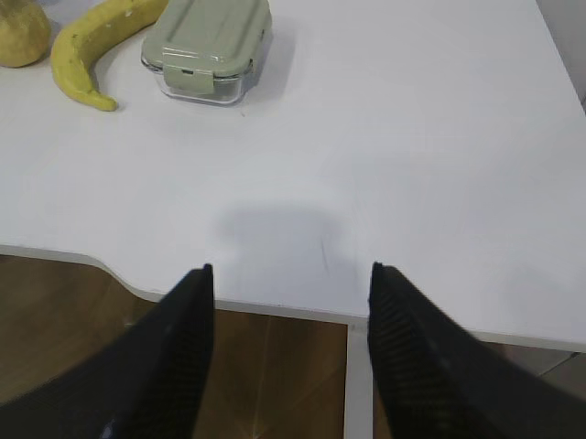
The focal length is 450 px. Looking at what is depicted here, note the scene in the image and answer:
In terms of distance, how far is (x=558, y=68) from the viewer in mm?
547

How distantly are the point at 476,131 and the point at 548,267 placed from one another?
0.525 ft

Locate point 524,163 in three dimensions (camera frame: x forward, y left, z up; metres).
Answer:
(0.452, -0.229, 0.040)

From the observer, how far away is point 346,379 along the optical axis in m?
1.159

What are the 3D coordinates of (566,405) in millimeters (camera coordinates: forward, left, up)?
(63, -38, -28)

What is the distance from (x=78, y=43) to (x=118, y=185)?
0.167 metres

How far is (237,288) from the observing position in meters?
0.353

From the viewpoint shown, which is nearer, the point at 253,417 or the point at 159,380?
the point at 159,380

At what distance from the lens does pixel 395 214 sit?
15.95 inches

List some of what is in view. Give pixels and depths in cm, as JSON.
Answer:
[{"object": "lunch box", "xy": [211, 46], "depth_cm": 42.9}]

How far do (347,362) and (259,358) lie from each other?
0.232 meters

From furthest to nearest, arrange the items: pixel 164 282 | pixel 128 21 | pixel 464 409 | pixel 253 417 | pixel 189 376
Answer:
pixel 253 417 → pixel 128 21 → pixel 164 282 → pixel 189 376 → pixel 464 409

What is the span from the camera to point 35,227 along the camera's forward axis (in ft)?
1.219

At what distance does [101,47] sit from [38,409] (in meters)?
0.501

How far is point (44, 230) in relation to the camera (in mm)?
371

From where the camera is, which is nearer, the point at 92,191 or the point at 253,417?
the point at 92,191

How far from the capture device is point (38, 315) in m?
1.208

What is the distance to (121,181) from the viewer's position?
1.330 ft
